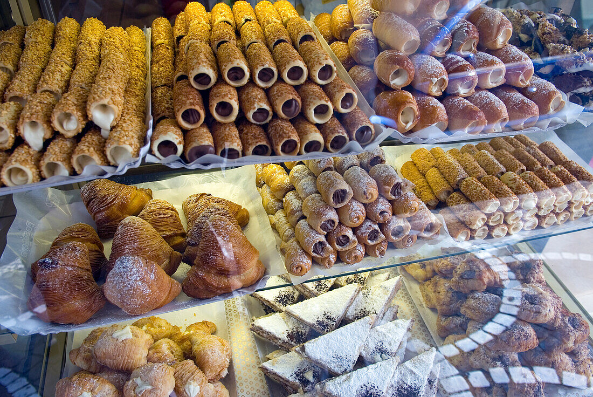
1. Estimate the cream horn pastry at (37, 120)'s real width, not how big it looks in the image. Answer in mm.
30
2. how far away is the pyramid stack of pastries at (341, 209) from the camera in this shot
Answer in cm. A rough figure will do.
58
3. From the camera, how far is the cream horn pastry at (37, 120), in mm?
438
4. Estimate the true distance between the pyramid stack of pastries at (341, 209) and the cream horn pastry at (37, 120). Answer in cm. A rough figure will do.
35
